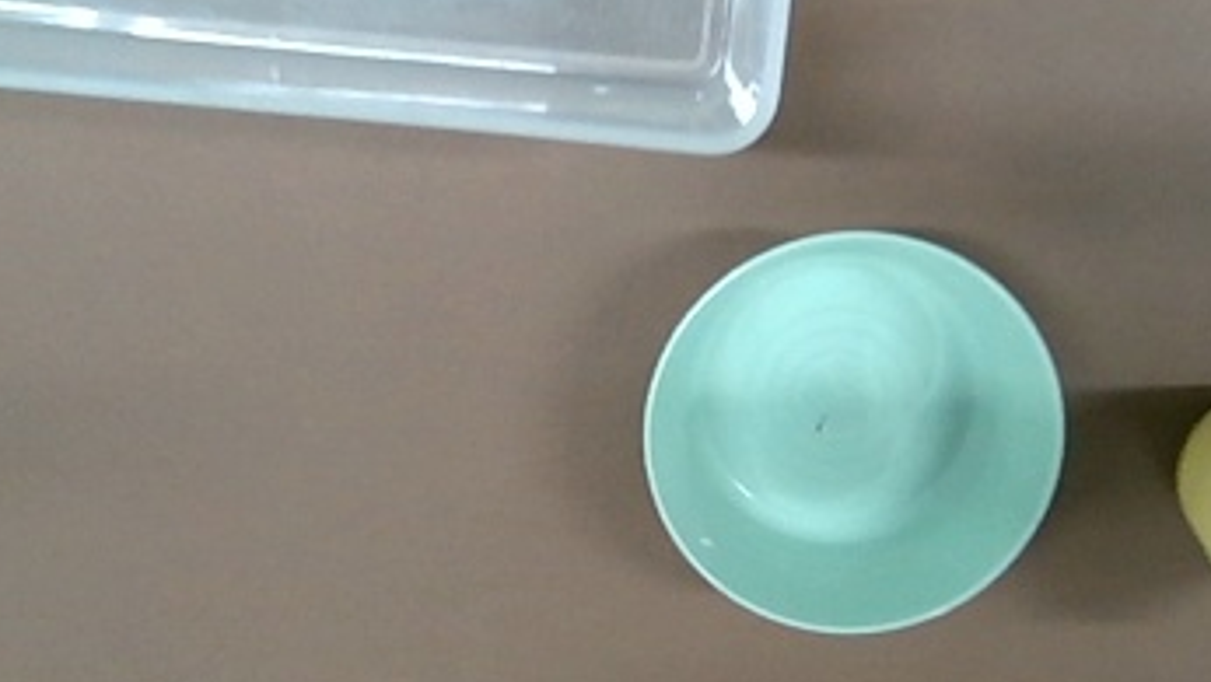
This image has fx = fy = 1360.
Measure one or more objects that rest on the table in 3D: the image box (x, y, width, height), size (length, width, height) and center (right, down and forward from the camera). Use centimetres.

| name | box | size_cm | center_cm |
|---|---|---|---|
| mint green bowl | [644, 231, 420, 402] | [11.7, 11.4, 3.7] | [7.3, 2.7, 41.1] |

